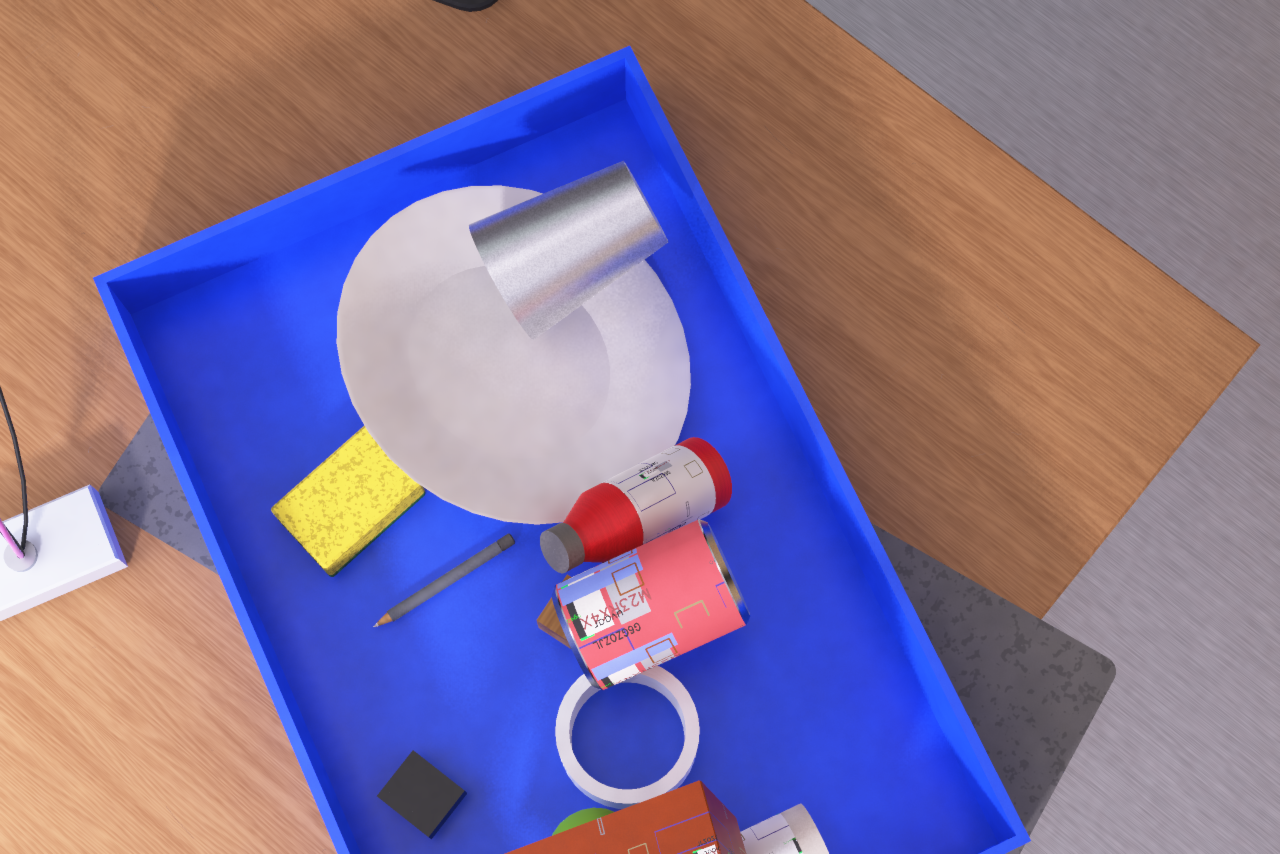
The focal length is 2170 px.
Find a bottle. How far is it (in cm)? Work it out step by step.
Position in the image: (640, 505)
Endpoints: (543, 554), (724, 464)
Size in pixels = √((724 - 543)² + (554 - 464)²) = 202 px
Physical size ≈ 13.8 cm
Distance = focal length · physical size / size in pixels = 2170 · 13.8 / 202 = 148.2 cm
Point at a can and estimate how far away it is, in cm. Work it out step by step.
Position in the image: (649, 605)
Endpoints: (568, 642), (729, 568)
Size in pixels = √((729 - 568)² + (642 - 568)²) = 177 px
Physical size ≈ 11.1 cm
Distance = focal length · physical size / size in pixels = 2170 · 11.1 / 177 = 136.1 cm
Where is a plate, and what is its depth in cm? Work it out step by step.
Position in the image: (497, 382)
Endpoints: (411, 205), (600, 482)
Size in pixels = √((600 - 411)² + (482 - 205)²) = 335 px
Physical size ≈ 23.1 cm
Distance = focal length · physical size / size in pixels = 2170 · 23.1 / 335 = 149.6 cm
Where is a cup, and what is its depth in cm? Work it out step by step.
Position in the image: (567, 245)
Endpoints: (496, 284), (646, 201)
Size in pixels = √((646 - 496)² + (284 - 201)²) = 171 px
Physical size ≈ 11.3 cm
Distance = focal length · physical size / size in pixels = 2170 · 11.3 / 171 = 143.4 cm
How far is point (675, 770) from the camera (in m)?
1.40
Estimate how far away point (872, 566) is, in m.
1.44
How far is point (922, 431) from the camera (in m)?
1.51
